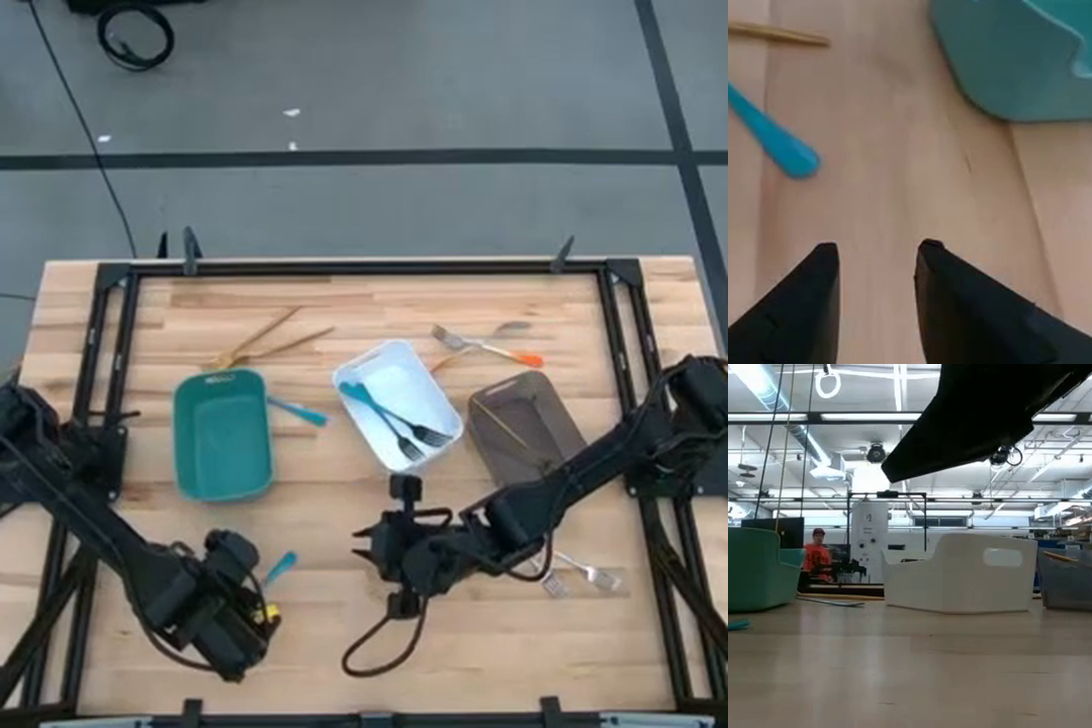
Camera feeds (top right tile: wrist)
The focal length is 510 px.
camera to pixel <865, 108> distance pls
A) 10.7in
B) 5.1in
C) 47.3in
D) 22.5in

A)

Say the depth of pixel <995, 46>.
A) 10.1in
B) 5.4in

A)

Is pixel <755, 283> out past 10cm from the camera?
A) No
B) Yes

B)

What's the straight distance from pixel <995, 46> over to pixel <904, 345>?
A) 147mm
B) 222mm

A)

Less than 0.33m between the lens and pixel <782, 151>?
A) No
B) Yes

B)

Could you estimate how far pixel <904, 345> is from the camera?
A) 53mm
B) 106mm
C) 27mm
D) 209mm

D)

